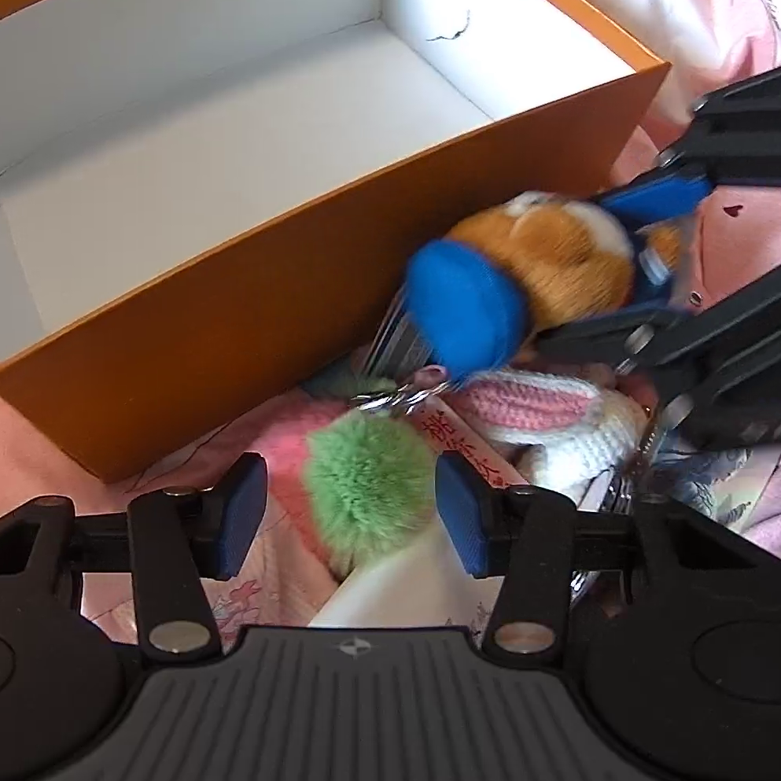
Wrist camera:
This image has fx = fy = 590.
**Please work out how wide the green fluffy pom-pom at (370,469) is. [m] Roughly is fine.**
approx. 0.05m

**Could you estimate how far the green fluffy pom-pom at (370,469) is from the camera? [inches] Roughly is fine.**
approx. 7in

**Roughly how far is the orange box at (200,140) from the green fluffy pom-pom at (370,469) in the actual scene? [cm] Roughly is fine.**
approx. 23cm

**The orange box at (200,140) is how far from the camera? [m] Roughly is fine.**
approx. 0.32m

